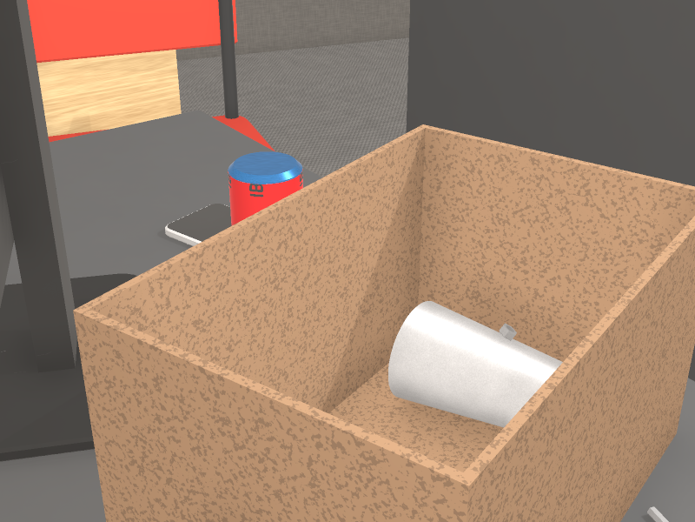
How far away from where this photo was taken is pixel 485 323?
0.67 metres

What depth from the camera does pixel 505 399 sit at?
57.3 cm

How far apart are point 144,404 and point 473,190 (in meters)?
0.29

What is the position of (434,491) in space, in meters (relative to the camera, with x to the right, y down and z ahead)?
(0.030, 0.080, 0.329)

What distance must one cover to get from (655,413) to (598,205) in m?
0.13

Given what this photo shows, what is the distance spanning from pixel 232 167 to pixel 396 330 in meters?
0.16

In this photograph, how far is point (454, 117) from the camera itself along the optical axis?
4.364 ft

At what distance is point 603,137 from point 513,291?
546mm

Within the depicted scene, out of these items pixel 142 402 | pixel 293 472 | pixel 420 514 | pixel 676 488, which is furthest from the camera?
pixel 676 488

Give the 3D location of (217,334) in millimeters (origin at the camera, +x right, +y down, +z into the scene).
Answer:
(-69, 39, 504)

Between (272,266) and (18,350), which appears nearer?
(272,266)

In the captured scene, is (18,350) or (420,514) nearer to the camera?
(420,514)

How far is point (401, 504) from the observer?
342mm

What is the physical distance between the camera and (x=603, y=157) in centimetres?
113.2

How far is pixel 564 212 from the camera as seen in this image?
59.4 cm

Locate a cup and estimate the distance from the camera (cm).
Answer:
(464,366), 58.5 cm

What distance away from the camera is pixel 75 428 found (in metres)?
0.60

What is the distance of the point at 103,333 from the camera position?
413 millimetres
